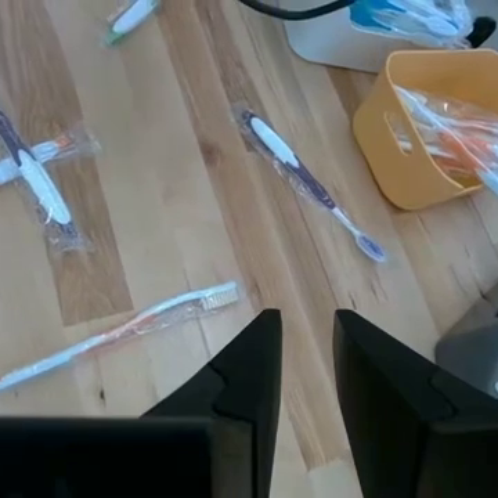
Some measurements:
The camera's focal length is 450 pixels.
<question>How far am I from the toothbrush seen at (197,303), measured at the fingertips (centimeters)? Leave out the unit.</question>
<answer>23.3</answer>
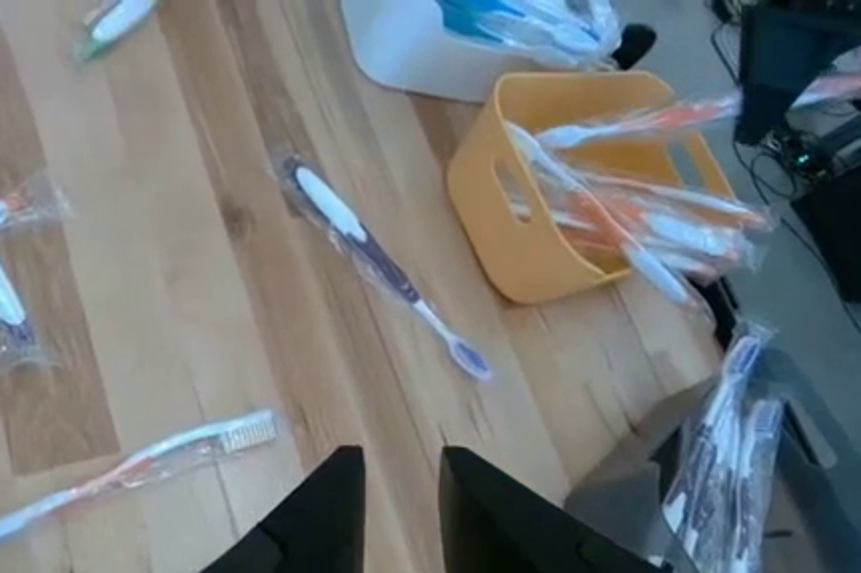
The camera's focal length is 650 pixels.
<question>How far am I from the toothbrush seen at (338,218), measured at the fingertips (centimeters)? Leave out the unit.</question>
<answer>31.5</answer>
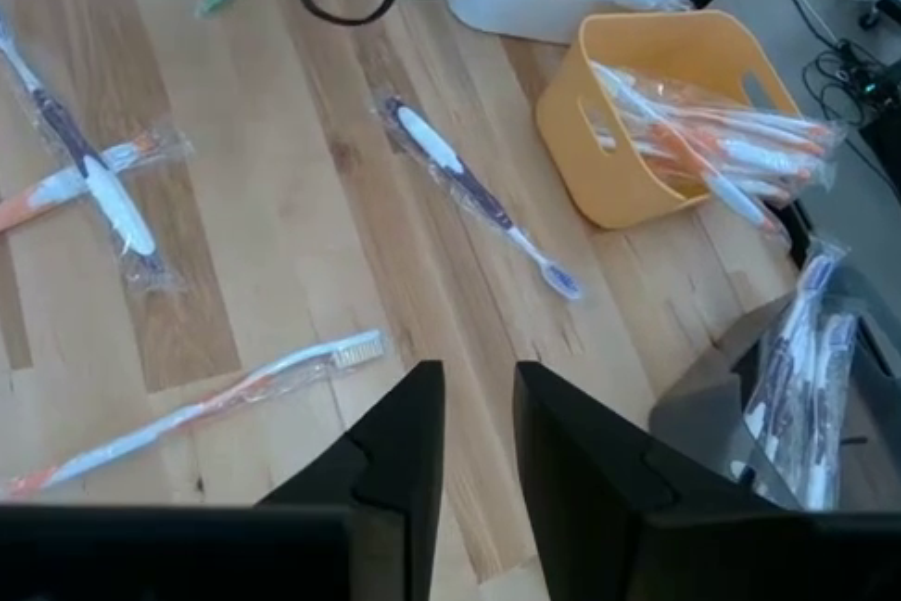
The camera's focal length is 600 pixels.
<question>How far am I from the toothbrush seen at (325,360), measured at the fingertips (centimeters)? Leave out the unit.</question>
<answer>23.2</answer>
